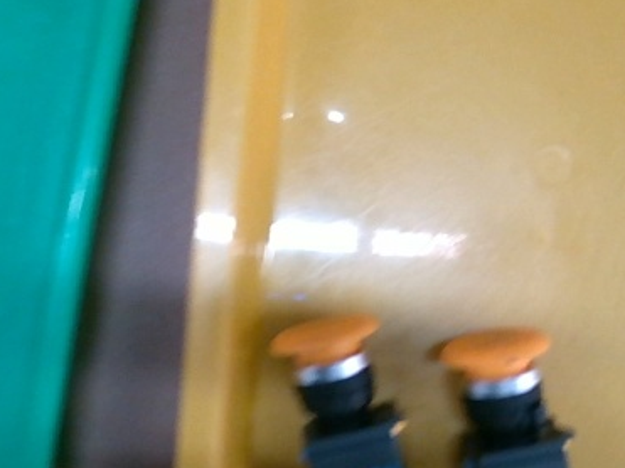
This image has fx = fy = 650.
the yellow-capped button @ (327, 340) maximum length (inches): 1.5
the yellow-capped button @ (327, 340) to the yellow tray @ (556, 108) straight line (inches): 5.1
